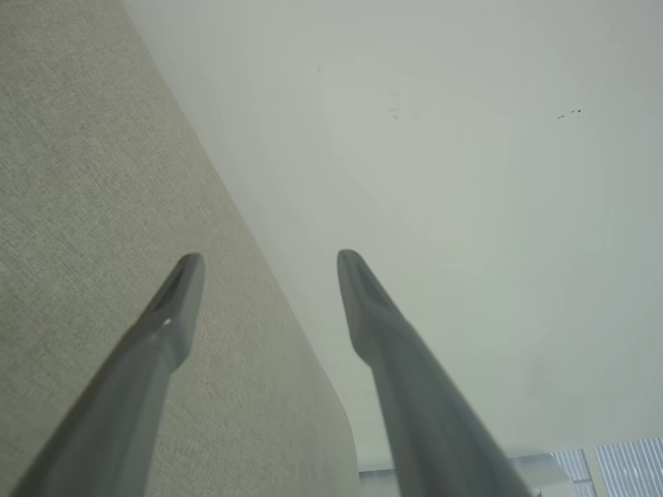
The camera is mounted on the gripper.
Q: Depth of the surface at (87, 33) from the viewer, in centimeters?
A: 22.7 centimeters
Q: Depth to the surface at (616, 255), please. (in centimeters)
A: 75.1 centimeters
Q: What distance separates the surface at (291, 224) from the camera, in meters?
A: 0.659 meters
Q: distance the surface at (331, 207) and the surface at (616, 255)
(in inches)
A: 23.7 inches
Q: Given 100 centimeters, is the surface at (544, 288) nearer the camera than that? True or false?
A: true
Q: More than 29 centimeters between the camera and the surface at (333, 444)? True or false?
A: true
